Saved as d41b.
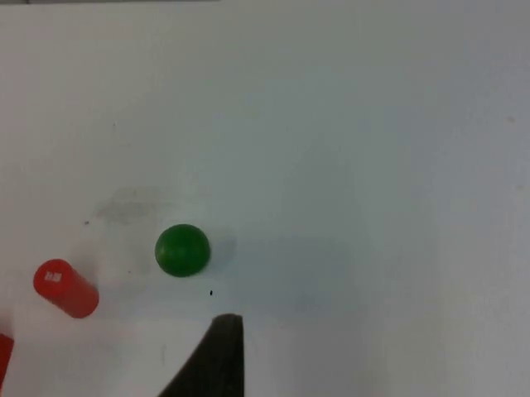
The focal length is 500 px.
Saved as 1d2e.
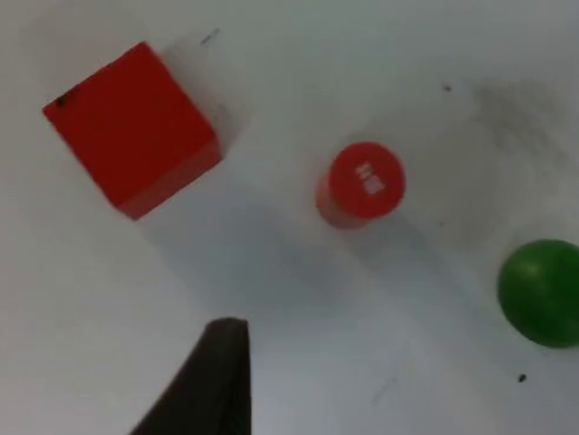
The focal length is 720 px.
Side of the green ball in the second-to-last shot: left.
